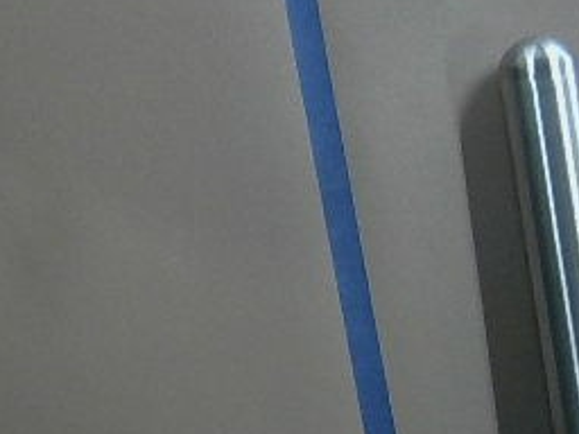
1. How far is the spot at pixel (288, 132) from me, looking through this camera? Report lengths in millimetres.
328 millimetres.
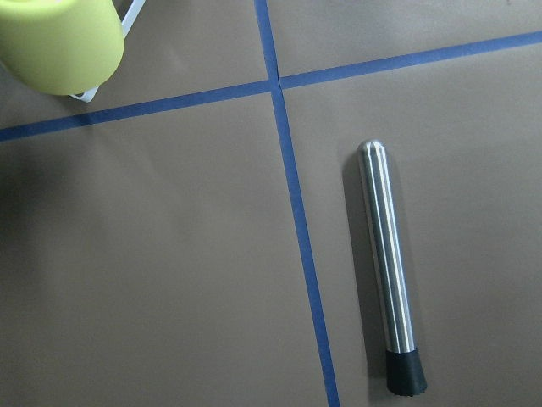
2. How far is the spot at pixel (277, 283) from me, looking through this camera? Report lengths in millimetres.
333 millimetres.
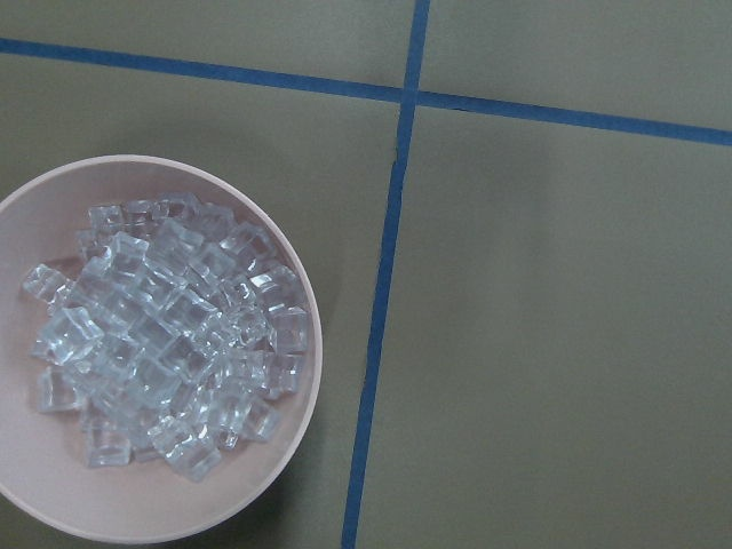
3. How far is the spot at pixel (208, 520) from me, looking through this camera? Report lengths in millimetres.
275 millimetres.
